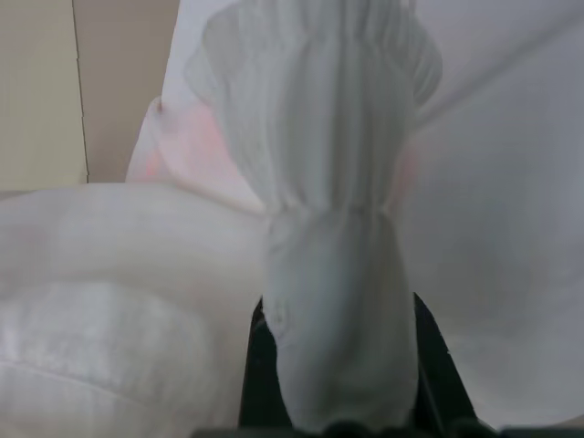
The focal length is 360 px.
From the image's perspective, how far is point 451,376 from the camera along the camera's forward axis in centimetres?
6.6

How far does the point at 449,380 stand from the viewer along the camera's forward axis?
0.066m

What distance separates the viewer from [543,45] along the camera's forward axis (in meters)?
0.105

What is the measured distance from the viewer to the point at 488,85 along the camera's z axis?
0.112 m

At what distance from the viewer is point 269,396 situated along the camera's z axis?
0.061 meters

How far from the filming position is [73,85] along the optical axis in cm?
21.0

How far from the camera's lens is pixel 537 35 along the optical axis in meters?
0.105

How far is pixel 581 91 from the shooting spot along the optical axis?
0.101m

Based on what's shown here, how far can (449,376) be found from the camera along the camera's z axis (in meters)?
0.066
